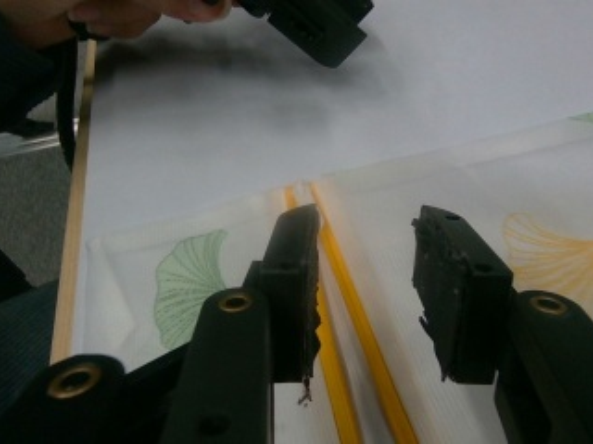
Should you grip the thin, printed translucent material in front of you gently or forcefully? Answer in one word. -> Gently
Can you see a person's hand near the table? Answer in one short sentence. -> Yes, a person's hand is visible near the table.
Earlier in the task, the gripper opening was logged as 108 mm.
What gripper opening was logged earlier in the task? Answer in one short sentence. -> The gripper opening was logged as 108 mm.
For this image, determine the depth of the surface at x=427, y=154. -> Its depth is about 19.0 centimeters.
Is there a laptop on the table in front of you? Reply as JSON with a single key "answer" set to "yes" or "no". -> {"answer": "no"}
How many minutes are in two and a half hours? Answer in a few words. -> 150 minutes
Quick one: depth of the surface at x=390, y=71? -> About 22.6 centimeters from the camera.
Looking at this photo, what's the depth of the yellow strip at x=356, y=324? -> Looks like 14.6 centimeters.
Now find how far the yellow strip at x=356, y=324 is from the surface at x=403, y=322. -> Around 1.7 centimeters.
